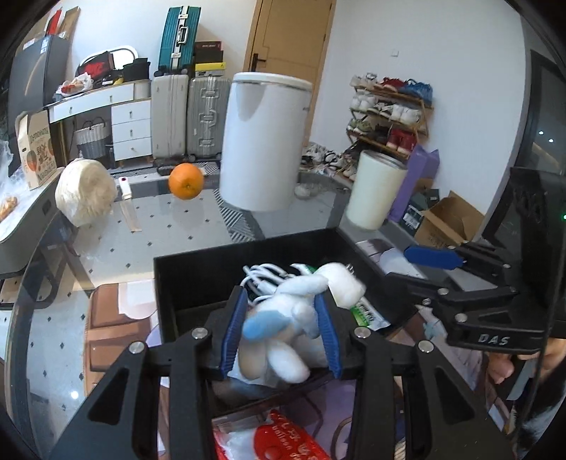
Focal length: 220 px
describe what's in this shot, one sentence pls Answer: A gripper with black and blue fingers reaches toward a soft white and light blue toy in a black bin on a glass table, with another gripper at the right and suitcases and a shoe rack behind.
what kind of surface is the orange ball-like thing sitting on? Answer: a glass tabletop
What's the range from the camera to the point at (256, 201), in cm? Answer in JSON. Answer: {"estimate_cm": 35.9}
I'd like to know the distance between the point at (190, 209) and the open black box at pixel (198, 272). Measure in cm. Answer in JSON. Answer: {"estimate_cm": 20.6}
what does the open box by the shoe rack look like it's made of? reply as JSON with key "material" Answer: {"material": "cardboard"}
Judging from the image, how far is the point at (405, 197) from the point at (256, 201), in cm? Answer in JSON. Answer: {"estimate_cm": 129.1}
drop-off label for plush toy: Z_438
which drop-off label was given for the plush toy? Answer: Z_438
